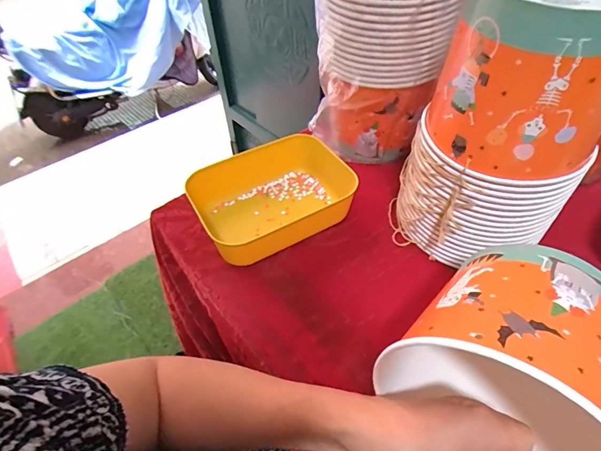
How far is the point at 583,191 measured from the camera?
1.622ft

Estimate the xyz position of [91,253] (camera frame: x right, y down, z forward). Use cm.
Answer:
(-87.3, 11.9, 155.1)

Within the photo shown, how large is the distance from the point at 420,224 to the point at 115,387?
1.143 ft

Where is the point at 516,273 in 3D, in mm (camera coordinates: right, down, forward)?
(156, 35, 268)

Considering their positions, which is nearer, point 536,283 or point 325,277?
point 536,283

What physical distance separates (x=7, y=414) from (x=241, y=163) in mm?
345

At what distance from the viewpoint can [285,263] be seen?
0.44 metres

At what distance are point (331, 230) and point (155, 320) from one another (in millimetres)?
1158

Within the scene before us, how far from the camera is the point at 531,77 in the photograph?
0.888ft

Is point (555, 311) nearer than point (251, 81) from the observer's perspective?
Yes

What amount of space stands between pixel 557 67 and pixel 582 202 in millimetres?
301

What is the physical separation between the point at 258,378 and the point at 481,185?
0.26 m

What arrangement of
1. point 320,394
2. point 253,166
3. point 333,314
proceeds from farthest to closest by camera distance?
point 253,166
point 333,314
point 320,394

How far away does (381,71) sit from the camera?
441 millimetres

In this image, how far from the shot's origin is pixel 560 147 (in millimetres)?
302

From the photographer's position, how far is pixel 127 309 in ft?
4.76

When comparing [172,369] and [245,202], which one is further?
[245,202]

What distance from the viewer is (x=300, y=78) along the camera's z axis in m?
1.02

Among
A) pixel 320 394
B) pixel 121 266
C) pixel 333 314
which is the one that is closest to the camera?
pixel 320 394

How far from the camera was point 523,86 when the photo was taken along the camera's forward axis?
0.28 metres

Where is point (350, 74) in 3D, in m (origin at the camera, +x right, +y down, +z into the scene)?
(0.061, -0.182, 0.448)

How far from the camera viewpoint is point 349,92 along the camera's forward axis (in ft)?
1.52

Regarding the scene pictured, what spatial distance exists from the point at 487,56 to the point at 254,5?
86.0 cm
